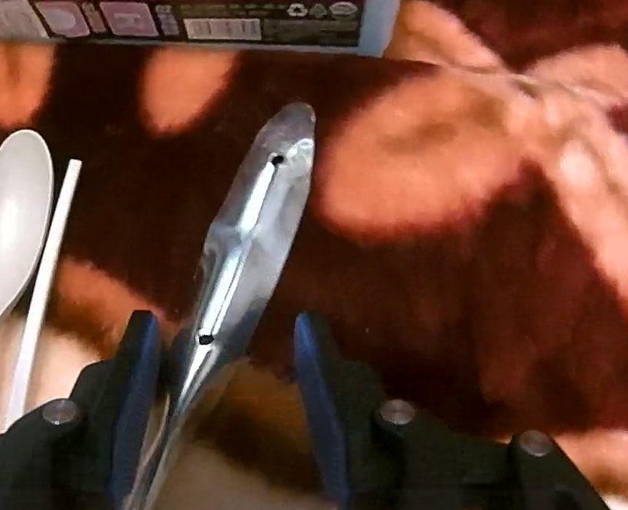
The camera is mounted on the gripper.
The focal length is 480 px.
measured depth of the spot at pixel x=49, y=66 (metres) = 0.147
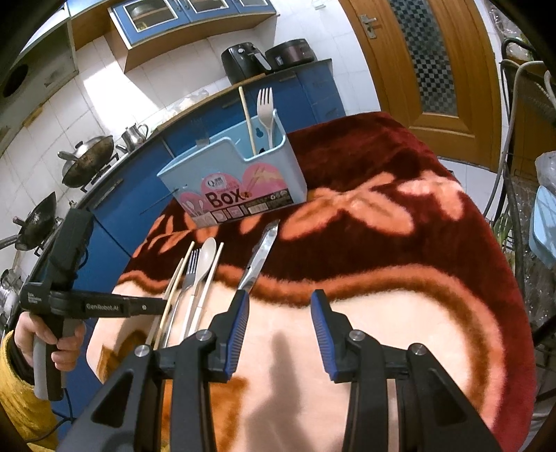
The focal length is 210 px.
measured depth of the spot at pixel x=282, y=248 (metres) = 0.215
